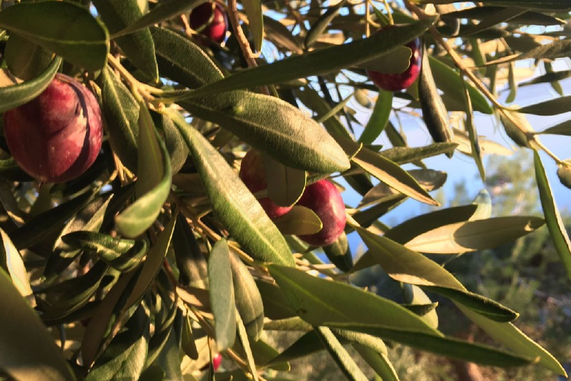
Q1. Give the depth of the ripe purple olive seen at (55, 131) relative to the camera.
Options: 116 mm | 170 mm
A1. 170 mm

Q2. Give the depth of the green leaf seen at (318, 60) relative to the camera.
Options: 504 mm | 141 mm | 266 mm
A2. 141 mm

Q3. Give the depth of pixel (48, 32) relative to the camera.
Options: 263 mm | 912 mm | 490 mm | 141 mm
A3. 141 mm

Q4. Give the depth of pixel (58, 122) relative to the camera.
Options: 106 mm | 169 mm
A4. 169 mm

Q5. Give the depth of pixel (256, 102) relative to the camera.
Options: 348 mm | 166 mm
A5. 166 mm

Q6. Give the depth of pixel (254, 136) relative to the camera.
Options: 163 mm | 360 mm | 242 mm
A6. 163 mm

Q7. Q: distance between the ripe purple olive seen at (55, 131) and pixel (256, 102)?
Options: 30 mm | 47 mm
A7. 47 mm

